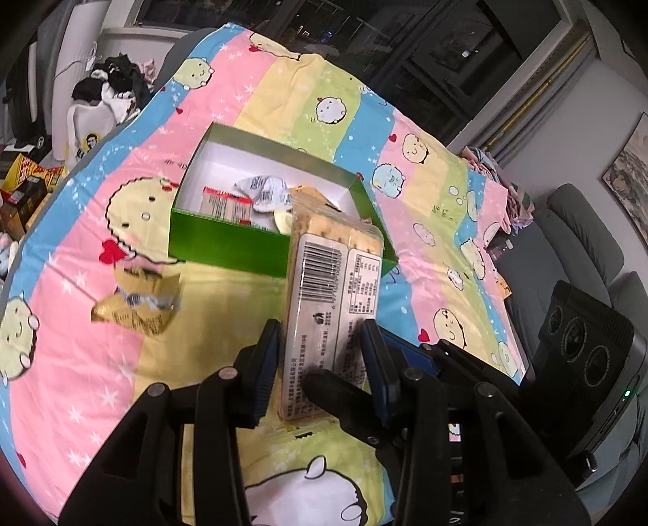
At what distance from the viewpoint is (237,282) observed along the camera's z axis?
25.6cm

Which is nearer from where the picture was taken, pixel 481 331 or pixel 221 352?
pixel 221 352

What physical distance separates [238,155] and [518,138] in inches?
63.33

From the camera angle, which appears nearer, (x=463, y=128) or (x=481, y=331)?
(x=481, y=331)

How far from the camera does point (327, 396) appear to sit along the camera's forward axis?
3.67 inches

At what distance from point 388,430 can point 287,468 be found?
5.85 inches

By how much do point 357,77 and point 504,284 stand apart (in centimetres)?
118.8

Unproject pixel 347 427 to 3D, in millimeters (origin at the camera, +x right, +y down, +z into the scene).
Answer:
(9, 64, 82)

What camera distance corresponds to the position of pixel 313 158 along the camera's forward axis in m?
0.38

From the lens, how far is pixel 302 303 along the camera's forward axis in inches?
4.13

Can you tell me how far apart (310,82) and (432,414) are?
0.61 m

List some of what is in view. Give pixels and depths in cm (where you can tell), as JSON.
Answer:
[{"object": "cracker pack", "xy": [334, 307], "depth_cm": 11.4}, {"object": "bedspread", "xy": [82, 343]}, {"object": "green box", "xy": [226, 242], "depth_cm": 22.3}]

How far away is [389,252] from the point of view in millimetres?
322

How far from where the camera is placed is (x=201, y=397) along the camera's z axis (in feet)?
0.21

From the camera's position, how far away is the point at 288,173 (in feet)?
1.26

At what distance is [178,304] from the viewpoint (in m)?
0.20

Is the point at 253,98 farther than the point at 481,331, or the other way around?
the point at 481,331

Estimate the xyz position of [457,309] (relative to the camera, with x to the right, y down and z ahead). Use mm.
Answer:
(280, 96, 469)
